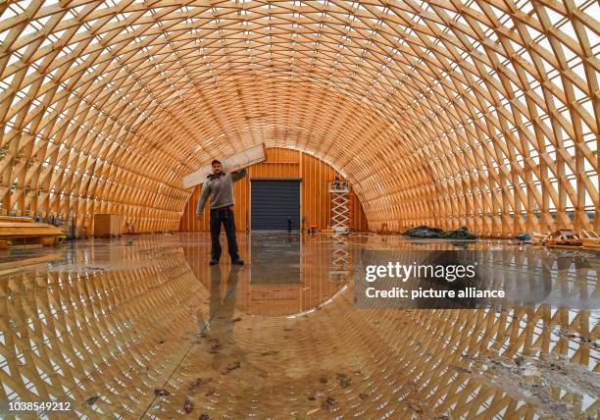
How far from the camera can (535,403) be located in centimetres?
229

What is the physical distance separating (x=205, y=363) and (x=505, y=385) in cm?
208

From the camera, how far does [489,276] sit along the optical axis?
8.25 m

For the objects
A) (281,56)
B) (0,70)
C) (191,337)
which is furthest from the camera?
(281,56)

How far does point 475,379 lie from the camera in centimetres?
265

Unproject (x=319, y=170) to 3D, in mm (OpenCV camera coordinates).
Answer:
(3770, -7829, 77625)

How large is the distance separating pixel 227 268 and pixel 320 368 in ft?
23.4

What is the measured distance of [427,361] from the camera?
3.05 metres

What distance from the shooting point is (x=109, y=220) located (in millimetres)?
35688

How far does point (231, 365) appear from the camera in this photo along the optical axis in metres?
2.93

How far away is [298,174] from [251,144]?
10.8 metres

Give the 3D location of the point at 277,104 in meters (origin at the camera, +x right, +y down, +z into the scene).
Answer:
(-3.18, -15.18, 56.72)

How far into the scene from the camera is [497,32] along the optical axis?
77.3 ft

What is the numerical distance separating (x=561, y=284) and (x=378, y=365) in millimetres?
6010

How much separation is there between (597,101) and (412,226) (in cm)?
3657

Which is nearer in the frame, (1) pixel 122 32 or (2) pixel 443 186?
(1) pixel 122 32

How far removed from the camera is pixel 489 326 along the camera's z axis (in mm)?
4082

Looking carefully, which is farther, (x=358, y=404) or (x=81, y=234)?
(x=81, y=234)

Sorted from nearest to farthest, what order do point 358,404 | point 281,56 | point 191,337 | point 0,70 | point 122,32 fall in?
point 358,404 < point 191,337 < point 0,70 < point 122,32 < point 281,56

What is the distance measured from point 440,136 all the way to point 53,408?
1693 inches

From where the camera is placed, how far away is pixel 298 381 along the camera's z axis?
8.78 ft

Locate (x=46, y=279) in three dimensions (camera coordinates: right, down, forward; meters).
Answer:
(-4.84, 1.32, 7.52)

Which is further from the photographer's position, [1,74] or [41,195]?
[41,195]
